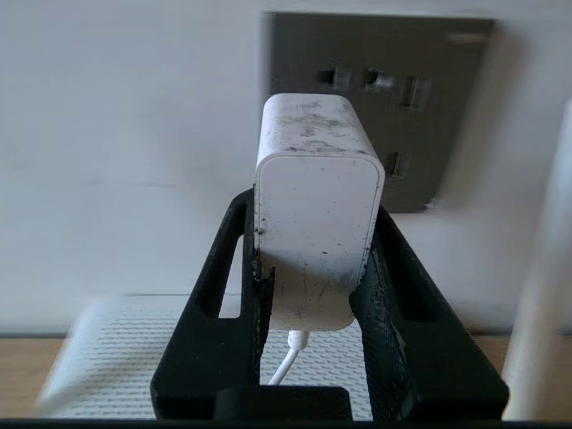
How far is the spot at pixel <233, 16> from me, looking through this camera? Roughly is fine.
15 centimeters
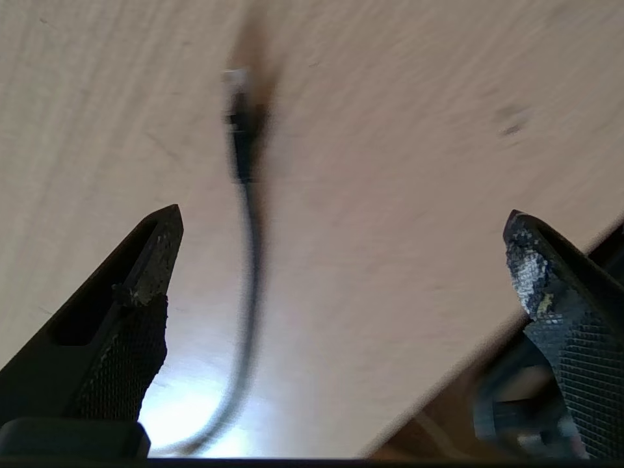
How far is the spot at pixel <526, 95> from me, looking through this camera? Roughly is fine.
16 centimeters
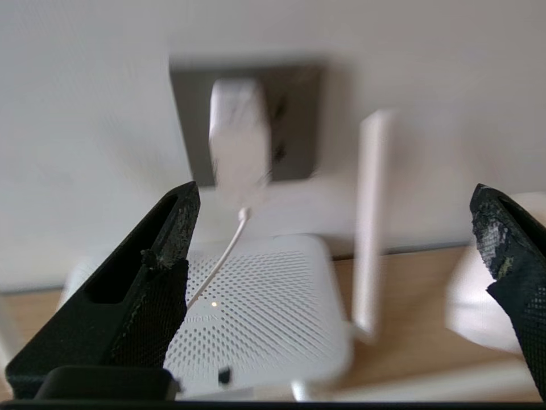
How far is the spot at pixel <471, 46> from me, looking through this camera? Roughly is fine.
23 centimeters
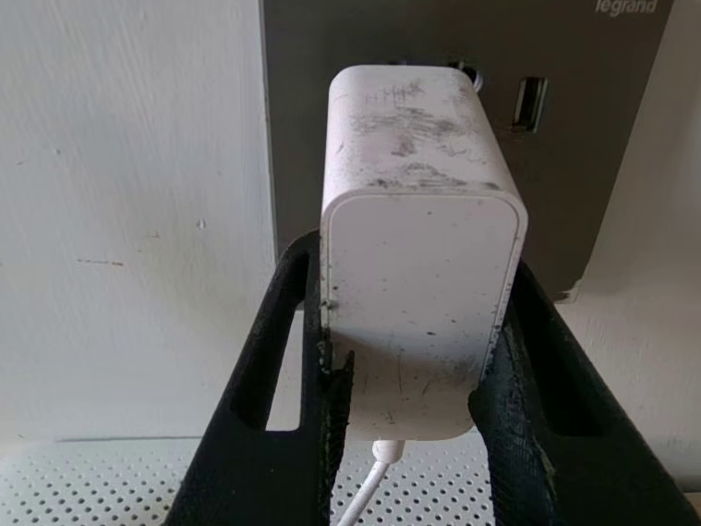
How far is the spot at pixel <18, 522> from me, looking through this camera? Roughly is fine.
19 centimeters
